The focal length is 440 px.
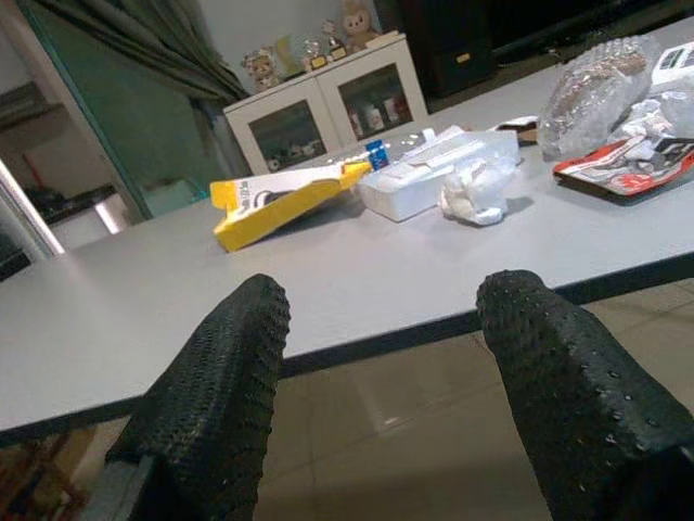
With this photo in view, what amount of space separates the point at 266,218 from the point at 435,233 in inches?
8.70

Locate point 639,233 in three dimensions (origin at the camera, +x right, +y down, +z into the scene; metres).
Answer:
(0.174, -0.017, 0.263)

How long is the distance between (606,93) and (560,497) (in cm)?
40.3

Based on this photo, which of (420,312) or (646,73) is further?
(646,73)

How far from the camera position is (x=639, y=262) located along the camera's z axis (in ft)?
0.79

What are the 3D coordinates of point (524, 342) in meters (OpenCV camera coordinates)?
(0.033, 0.015, 0.082)

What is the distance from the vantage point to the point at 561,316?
0.07m

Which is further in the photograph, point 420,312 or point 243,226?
point 243,226

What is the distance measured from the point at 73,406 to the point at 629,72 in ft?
1.78

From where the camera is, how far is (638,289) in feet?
0.79

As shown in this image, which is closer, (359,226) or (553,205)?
(553,205)

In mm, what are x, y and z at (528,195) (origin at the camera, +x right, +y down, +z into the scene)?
(149, -56, 367)

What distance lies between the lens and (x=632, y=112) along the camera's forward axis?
367mm

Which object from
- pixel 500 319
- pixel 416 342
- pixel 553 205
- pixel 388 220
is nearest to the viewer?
pixel 500 319

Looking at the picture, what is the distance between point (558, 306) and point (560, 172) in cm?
30.9

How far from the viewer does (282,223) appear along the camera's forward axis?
1.680ft

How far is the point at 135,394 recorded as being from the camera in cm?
31.8

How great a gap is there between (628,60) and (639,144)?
10.6cm

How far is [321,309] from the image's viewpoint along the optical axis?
324mm

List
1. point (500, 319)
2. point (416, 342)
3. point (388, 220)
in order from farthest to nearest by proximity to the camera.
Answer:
point (388, 220)
point (416, 342)
point (500, 319)

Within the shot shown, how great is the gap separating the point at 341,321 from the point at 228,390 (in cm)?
23.7

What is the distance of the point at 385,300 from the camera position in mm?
303

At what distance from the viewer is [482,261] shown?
0.30m
